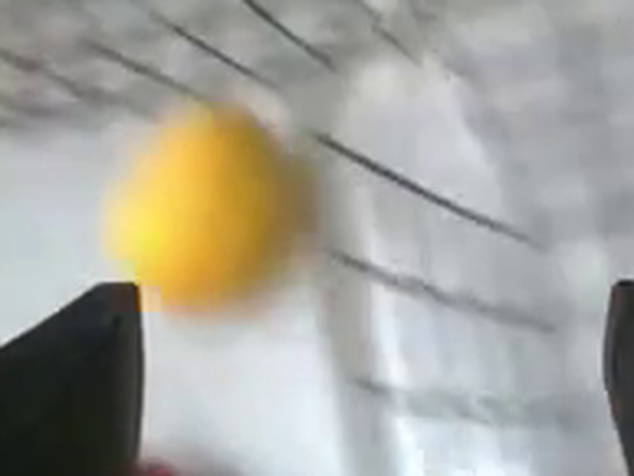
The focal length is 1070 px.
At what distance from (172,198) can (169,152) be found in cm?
1.5

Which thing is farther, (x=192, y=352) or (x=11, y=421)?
(x=192, y=352)

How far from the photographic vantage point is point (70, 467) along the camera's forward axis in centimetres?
8.2

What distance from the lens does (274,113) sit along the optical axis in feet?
1.230

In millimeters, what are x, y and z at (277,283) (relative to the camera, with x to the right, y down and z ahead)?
(-14, 15, 360)

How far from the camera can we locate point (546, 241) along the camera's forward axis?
0.336 m

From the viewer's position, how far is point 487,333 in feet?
1.099

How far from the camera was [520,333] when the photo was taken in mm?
332

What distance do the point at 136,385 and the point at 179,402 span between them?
26.5 centimetres

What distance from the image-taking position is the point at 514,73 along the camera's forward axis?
1.150 ft

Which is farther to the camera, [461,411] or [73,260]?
[73,260]

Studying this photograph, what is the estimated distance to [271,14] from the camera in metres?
0.383

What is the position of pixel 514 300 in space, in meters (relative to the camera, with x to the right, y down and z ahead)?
(0.061, 0.019, 0.335)

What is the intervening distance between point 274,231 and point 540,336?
8.9 cm

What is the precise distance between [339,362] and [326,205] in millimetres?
53

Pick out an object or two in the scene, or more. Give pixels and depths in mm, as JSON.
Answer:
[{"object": "lemon", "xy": [205, 201], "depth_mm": 328}]

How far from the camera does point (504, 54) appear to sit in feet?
1.159

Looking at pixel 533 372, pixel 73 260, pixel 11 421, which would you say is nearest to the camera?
pixel 11 421
